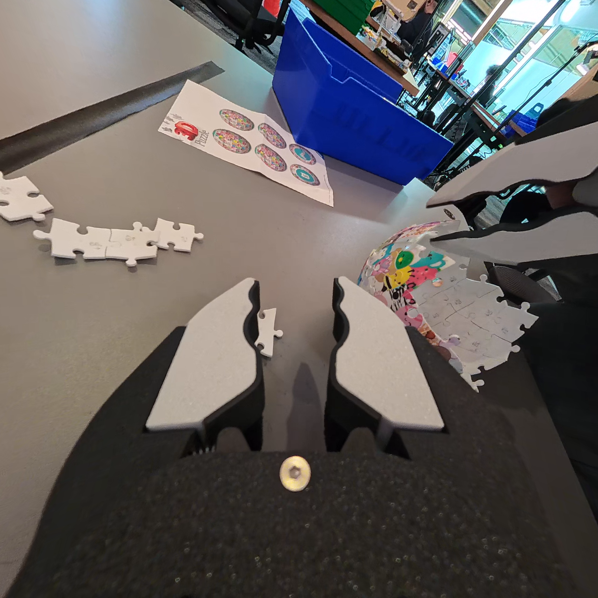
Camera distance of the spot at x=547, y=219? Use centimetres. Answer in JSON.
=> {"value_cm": 15.1}
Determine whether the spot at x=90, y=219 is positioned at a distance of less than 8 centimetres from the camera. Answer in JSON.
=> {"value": false}
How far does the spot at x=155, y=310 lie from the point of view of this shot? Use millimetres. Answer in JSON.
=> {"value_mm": 160}
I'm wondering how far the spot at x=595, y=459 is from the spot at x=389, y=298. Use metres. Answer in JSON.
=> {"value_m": 0.338}
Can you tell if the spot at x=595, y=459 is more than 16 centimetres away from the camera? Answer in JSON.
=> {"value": true}
